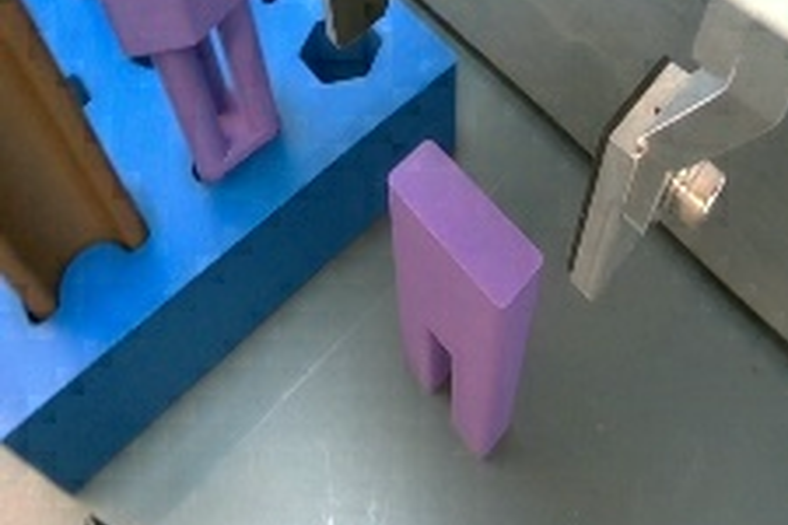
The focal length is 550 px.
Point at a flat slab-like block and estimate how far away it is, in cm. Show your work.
Pixel: (460, 299)
Edge pixels: (459, 170), (485, 452)
Size in the image = √((485 − 459)² + (452 − 170)²) = 283 px
Actual size ≈ 10.0 cm
Depth = focal length × actual size / size in the image = 550 × 10.0 / 283 = 19.4 cm
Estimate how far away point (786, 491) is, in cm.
23.2
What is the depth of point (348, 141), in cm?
25.7
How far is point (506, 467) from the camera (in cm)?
23.8
